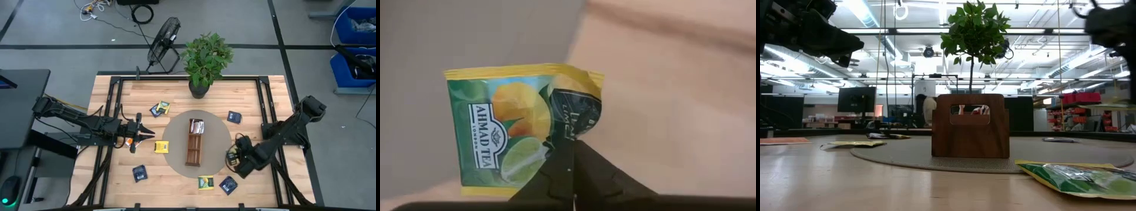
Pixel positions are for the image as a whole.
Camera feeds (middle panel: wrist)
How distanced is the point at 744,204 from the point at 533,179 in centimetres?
4.7

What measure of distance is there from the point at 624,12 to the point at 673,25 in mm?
34

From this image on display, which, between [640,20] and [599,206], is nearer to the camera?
[599,206]

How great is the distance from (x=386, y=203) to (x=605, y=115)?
178 mm

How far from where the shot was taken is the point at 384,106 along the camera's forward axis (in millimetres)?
172

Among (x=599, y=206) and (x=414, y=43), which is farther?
(x=414, y=43)

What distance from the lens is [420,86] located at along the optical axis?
0.563 feet

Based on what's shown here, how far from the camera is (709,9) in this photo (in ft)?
0.560

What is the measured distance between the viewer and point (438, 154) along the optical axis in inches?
6.86

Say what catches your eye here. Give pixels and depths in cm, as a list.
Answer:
- flat green-yellow paper tea sachet [512, 125]: 11.0 cm

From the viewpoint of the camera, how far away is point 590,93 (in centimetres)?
11.0

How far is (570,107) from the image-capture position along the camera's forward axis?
0.109 metres

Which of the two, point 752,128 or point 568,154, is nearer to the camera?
point 568,154

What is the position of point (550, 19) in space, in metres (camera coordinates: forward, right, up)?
(0.170, -0.012, 0.060)

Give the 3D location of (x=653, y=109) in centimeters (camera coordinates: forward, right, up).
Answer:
(17.4, 5.8, -0.3)

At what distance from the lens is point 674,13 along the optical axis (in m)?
0.171

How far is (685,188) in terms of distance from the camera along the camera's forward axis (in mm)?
177

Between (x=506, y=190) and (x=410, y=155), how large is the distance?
107 mm
